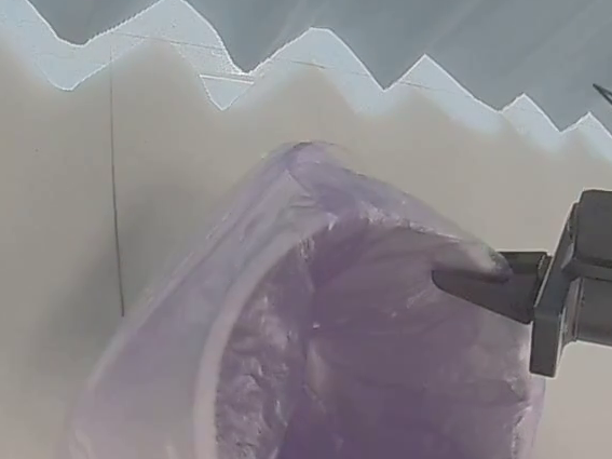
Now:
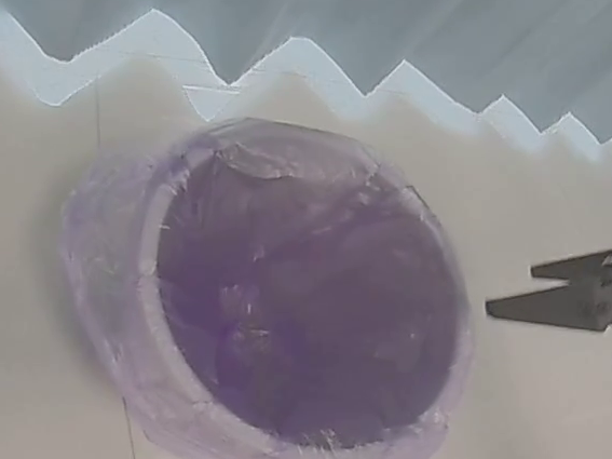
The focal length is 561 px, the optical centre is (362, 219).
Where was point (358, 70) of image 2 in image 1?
[378, 63]
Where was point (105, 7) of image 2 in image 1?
out of view
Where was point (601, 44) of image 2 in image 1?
out of view
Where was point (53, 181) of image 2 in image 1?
[63, 168]
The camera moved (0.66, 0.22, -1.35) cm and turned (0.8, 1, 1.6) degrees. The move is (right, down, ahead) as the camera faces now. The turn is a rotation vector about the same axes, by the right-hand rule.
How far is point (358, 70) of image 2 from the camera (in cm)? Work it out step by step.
In image 1: (378, 63)
Lens distortion: small
With the camera's turn undone = (378, 63) rotated by (-0.8, -1, -1.6) degrees = (364, 71)
Shift in x = 364 - 358 = 6 px, too small to triangulate
Depth: about 78.4 cm
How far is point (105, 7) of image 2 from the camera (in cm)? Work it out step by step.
In image 1: out of view, so can't triangulate
Depth: about 53.4 cm
